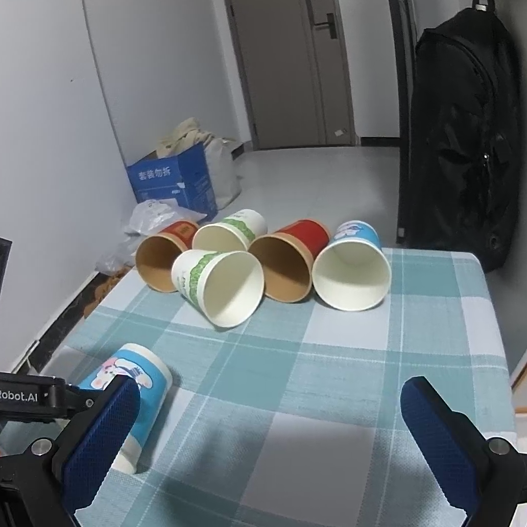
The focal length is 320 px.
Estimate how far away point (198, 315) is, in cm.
31.4
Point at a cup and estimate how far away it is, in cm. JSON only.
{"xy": [353, 271], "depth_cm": 28.6}
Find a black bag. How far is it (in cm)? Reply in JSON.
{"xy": [466, 113], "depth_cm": 28.5}
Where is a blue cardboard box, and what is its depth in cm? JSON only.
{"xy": [180, 177], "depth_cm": 119.6}
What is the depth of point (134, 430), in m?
0.171
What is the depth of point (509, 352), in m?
0.368
